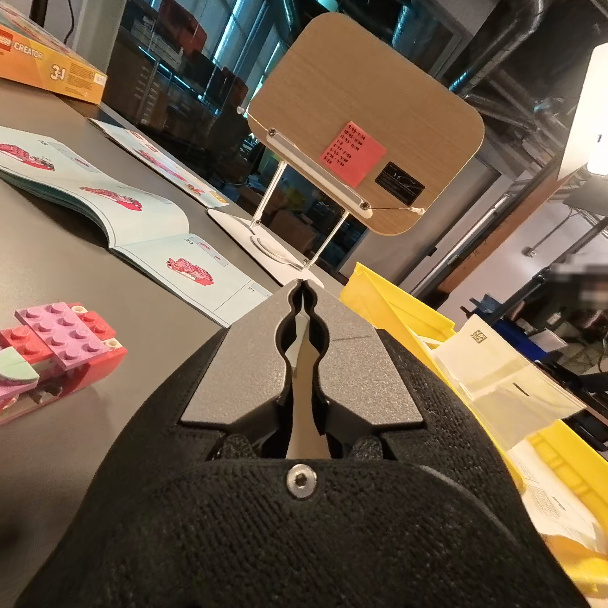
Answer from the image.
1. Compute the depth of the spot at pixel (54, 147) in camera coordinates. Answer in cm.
29.7 cm
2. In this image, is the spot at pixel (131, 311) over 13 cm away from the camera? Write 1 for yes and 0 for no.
1
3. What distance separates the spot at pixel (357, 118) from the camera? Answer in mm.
410 mm
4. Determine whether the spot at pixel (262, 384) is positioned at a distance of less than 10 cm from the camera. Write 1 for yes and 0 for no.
1
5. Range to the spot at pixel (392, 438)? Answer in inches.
2.4 in
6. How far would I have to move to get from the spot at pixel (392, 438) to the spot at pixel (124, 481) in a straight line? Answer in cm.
6.0 cm
